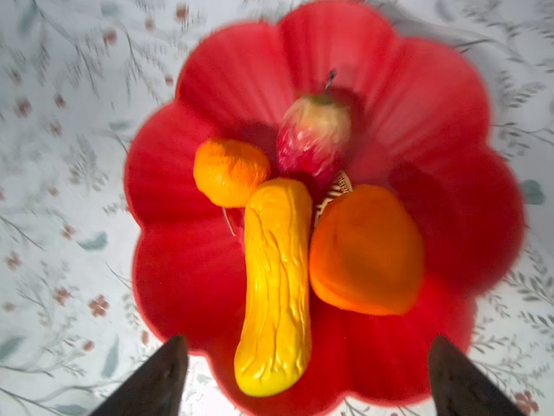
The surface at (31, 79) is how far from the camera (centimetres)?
31.1 cm
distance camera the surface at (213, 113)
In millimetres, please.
227 mm
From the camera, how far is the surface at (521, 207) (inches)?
6.0 in
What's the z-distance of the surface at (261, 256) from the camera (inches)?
7.0 in
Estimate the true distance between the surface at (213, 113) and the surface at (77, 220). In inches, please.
6.2 in
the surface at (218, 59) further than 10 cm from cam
yes
